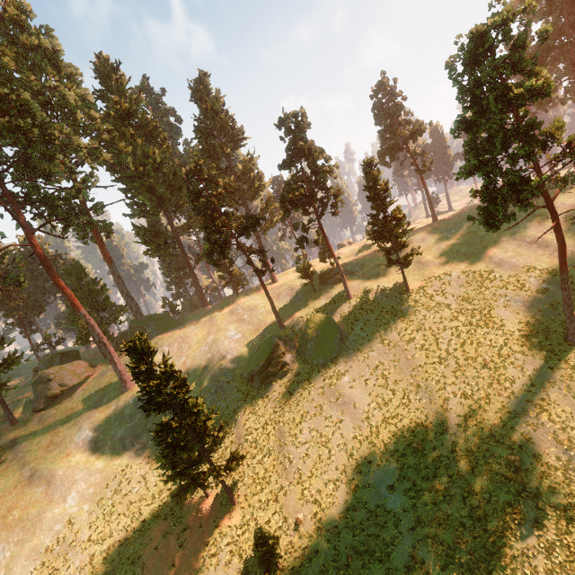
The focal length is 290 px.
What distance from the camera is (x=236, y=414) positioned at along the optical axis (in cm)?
3250

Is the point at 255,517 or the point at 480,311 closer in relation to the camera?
the point at 255,517

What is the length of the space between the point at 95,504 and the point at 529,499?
1416 inches

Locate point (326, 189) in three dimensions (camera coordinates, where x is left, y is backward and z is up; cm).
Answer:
(-488, -3591, 1229)

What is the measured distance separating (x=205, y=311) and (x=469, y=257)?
44587 millimetres

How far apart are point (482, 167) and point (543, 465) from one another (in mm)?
20859

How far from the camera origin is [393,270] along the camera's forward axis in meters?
41.6

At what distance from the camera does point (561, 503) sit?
673 inches

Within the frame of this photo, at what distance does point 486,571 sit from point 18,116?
6319 centimetres

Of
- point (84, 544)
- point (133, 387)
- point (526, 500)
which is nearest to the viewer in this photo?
point (526, 500)

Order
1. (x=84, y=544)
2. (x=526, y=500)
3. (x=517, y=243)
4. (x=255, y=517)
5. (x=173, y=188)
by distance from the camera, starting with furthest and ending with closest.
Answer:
(x=173, y=188)
(x=517, y=243)
(x=84, y=544)
(x=255, y=517)
(x=526, y=500)

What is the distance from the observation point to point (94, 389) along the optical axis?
41.2 meters

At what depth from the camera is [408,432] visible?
23.5 metres

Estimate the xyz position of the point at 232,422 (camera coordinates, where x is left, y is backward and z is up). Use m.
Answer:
(6.18, -32.16, -15.12)

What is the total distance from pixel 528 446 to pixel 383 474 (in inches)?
395

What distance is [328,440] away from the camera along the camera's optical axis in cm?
2514

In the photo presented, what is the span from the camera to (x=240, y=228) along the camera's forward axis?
33.8 metres

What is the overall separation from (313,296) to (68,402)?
3766cm

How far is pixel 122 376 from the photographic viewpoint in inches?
1513

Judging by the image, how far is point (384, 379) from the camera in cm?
2792

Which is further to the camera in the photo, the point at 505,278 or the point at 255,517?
the point at 505,278

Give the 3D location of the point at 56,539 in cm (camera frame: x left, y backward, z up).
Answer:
(2066, -2567, -2250)

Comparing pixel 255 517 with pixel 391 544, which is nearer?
pixel 391 544
